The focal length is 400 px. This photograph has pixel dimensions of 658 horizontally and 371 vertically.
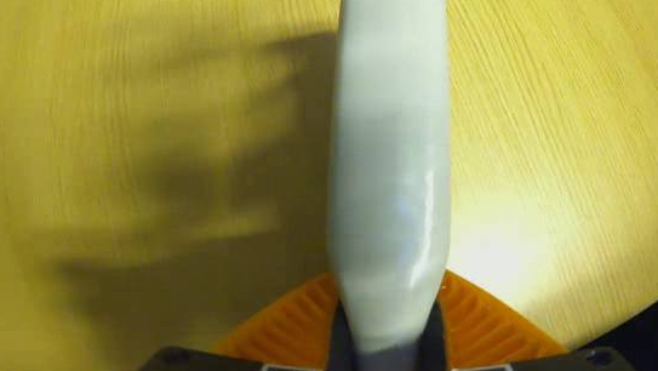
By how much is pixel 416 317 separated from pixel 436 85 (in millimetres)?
72

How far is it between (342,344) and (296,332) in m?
0.014

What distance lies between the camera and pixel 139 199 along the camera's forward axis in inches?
7.43

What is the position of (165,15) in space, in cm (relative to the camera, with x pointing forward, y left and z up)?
(19.6, 10.2, 10.7)

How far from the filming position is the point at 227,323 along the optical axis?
183mm

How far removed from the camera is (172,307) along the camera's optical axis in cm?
18.5

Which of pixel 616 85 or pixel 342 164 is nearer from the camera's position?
pixel 342 164

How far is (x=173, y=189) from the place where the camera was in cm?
18.9

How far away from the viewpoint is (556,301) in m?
0.180

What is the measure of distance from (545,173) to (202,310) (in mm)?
195

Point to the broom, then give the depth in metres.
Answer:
[389, 137], 0.093 metres

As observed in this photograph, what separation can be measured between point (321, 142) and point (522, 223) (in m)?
0.113

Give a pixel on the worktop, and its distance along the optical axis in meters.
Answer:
(116,51), 0.195 meters

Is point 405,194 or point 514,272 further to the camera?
point 514,272

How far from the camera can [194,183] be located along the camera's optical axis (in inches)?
7.44

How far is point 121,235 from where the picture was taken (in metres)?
0.188

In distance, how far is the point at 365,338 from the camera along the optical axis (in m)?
0.104

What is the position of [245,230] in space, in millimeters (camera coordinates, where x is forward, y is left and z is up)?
(187, 41, -26)
